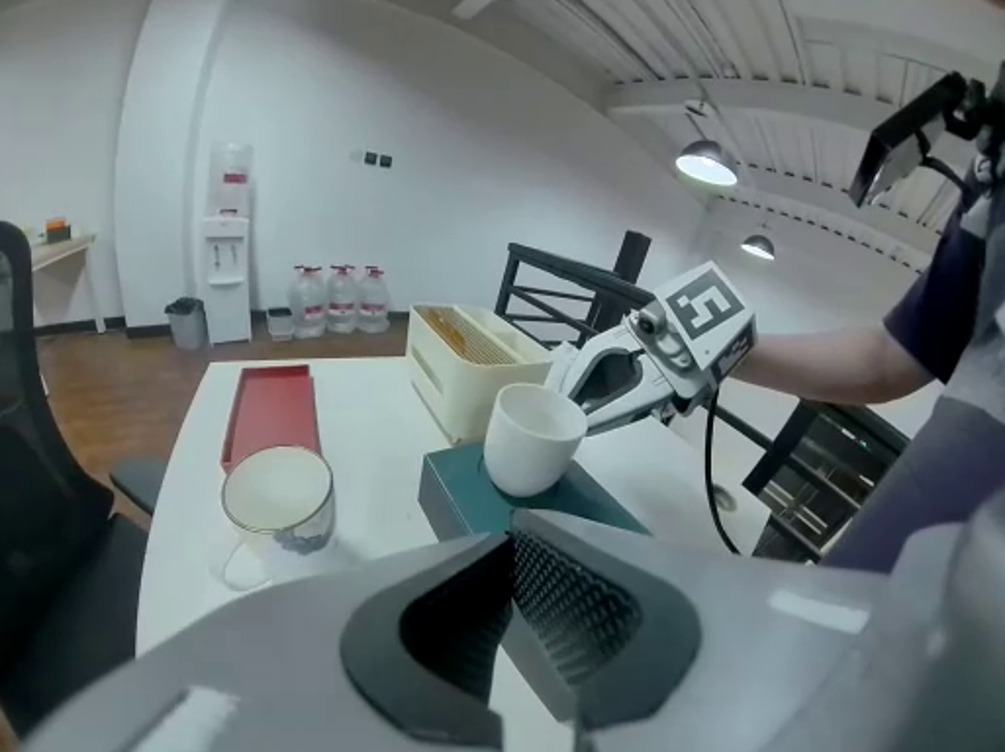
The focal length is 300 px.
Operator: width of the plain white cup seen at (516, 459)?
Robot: Edge to edge, the plain white cup seen at (516, 459) spans 6.9 centimeters.
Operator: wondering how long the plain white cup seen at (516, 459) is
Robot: The longest side of the plain white cup seen at (516, 459) is approximately 9.9 centimeters.
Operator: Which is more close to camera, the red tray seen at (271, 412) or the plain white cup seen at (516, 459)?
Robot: In the comparison between the red tray seen at (271, 412) and the plain white cup seen at (516, 459), the closer to the camera is the plain white cup.
